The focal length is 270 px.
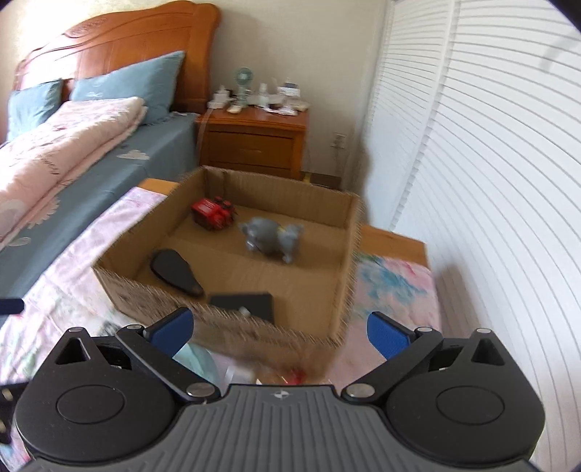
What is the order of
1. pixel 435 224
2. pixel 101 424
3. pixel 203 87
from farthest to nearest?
pixel 203 87
pixel 435 224
pixel 101 424

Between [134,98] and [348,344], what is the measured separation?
1185mm

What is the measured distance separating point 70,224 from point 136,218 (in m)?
0.286

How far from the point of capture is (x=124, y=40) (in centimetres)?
93.9

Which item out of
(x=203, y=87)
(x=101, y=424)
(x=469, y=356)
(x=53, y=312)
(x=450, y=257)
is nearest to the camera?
(x=101, y=424)

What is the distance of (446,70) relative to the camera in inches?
18.00

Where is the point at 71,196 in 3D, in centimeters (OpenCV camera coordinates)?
(-59.9, -14.6, 58.9)

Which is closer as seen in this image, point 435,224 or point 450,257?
point 450,257

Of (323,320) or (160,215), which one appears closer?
(323,320)

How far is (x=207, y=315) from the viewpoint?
209mm

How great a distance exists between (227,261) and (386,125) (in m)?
0.986

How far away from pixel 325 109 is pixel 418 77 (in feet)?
2.412

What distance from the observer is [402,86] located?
0.793 metres

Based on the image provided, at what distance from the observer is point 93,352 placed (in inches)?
2.48

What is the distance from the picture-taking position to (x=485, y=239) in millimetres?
363

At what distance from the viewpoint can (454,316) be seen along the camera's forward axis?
423 mm

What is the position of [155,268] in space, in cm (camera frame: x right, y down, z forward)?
(-15.2, 2.4, 30.2)

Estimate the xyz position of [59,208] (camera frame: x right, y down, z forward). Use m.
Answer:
(-0.606, -0.107, 0.546)

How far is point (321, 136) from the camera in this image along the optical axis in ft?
4.685

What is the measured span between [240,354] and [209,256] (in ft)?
0.467

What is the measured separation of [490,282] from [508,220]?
4.10 inches

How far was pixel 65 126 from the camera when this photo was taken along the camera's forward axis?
2.425ft

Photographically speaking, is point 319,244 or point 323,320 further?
point 319,244
